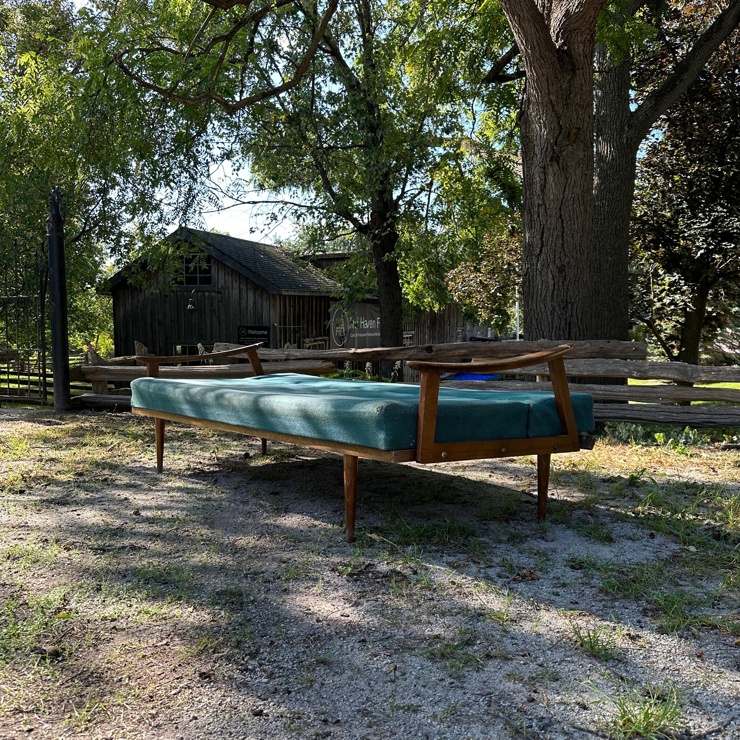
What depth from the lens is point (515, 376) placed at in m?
16.1

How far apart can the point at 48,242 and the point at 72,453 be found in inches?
161

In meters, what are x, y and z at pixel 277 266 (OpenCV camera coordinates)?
(-3.04, -3.41, 22.53)

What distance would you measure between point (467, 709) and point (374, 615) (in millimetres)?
721

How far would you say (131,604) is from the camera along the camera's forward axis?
9.11ft

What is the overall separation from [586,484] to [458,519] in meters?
1.39

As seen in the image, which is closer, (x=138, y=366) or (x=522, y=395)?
(x=522, y=395)

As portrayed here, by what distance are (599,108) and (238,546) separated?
828 centimetres

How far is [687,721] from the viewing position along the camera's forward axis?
1.94 metres

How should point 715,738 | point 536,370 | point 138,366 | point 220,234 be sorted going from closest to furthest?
1. point 715,738
2. point 536,370
3. point 138,366
4. point 220,234

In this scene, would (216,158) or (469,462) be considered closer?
(469,462)

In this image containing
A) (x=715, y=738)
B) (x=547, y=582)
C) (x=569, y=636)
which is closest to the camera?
(x=715, y=738)

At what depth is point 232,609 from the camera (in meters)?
2.74

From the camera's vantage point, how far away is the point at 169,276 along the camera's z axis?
1401 cm

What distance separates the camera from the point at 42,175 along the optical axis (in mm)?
17297

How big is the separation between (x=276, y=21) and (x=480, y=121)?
22.6 ft

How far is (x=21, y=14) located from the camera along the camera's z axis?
19.2 m

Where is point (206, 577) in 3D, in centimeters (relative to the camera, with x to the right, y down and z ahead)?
(-74, 94, 310)

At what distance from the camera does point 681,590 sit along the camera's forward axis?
9.51 ft

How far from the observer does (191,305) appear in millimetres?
21266

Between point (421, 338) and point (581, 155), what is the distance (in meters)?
21.4

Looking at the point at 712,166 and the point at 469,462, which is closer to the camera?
the point at 469,462

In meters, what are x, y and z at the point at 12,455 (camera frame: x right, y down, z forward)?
(-3.18, 0.76, 6.08)
